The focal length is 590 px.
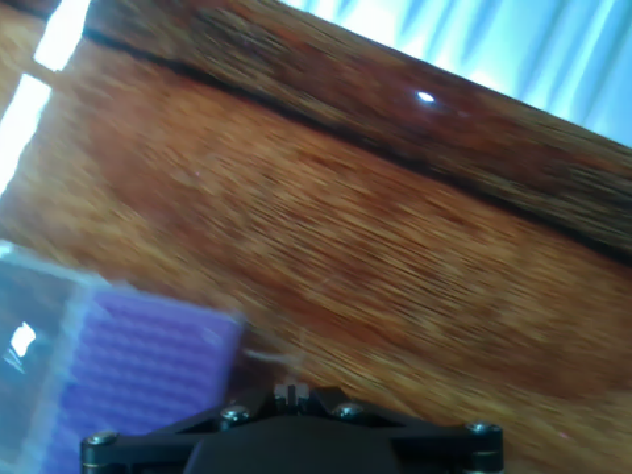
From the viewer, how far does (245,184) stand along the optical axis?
358mm

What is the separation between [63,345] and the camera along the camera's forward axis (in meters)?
0.357

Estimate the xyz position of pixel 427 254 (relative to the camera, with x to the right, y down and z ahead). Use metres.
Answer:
(0.066, 0.011, 0.355)

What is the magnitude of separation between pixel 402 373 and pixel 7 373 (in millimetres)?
238

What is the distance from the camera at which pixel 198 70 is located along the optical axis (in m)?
0.360

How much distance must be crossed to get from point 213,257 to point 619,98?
258 millimetres

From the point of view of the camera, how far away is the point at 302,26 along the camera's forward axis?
35.9cm

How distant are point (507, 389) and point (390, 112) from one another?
0.177 metres

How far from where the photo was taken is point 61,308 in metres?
0.357

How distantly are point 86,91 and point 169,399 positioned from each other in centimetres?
19.2

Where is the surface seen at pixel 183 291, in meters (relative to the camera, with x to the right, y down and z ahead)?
(-0.080, 0.033, 0.358)

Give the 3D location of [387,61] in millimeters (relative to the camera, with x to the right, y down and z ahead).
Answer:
(43, -105, 357)

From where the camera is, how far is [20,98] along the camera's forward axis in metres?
0.361

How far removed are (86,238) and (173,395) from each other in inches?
4.52

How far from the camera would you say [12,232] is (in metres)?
0.360

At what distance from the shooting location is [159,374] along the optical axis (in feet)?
1.023

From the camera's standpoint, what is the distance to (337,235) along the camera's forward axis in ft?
1.168

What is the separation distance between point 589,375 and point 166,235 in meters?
0.263
